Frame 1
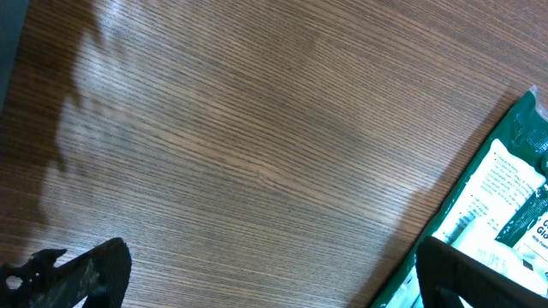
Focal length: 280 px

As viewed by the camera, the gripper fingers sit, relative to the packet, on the left.
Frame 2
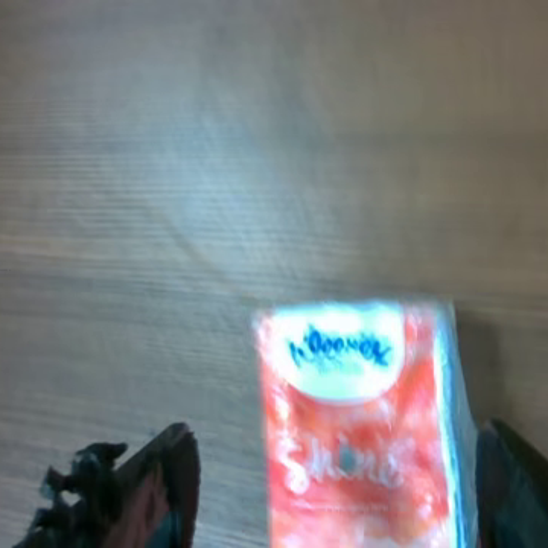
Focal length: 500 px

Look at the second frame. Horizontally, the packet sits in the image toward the right.
